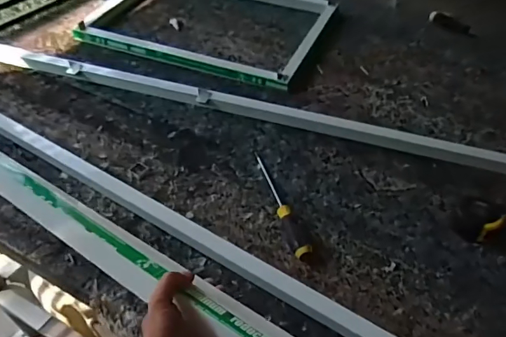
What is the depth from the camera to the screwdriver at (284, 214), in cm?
69.6
